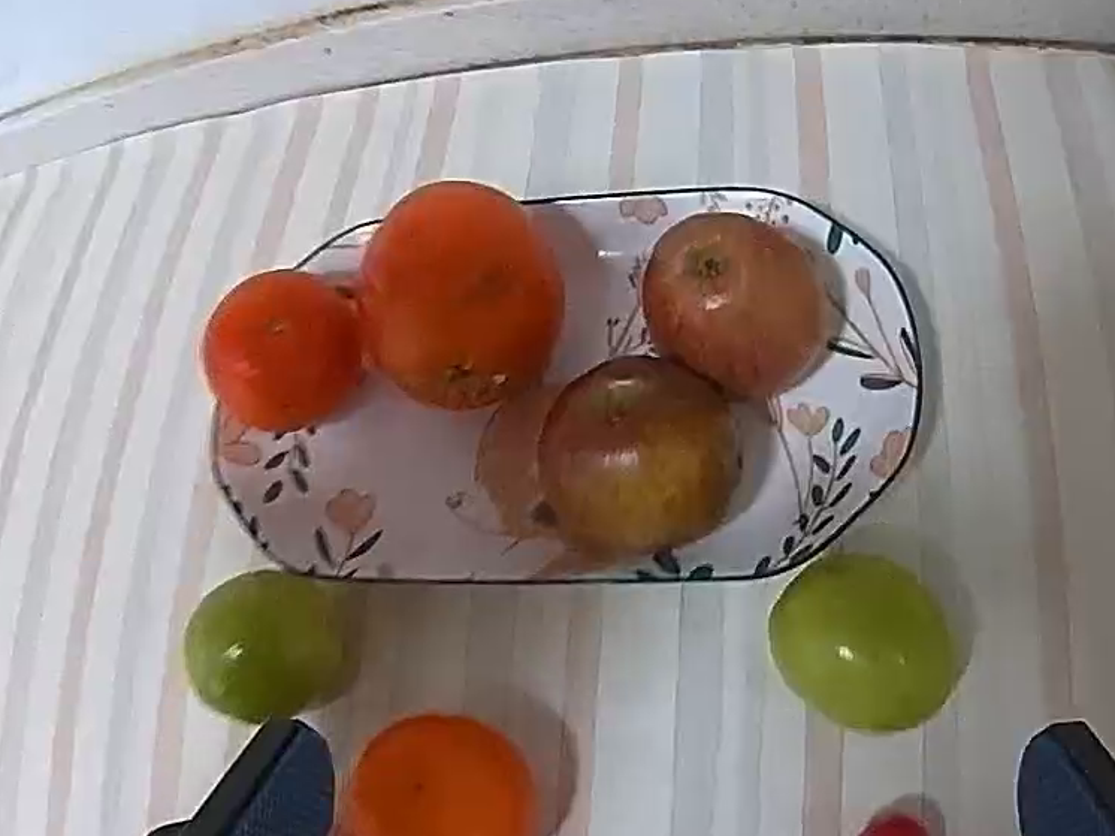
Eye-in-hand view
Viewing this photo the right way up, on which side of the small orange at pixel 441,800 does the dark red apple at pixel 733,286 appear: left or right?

Right

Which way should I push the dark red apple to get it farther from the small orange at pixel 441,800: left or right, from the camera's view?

Right

